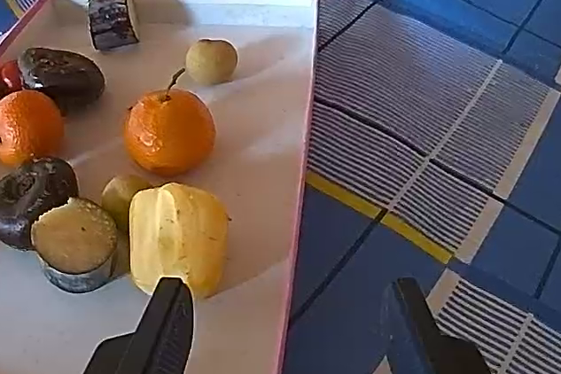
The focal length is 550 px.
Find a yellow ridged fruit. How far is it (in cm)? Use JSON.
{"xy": [179, 241], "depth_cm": 19.7}
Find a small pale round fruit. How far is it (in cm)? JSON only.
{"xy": [212, 61], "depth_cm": 29.0}
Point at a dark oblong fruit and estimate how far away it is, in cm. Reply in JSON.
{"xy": [61, 79], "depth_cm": 26.5}
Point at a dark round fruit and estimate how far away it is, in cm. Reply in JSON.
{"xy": [30, 201], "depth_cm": 21.1}
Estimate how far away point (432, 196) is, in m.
0.250
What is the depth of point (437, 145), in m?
0.274
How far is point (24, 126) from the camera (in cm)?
23.8
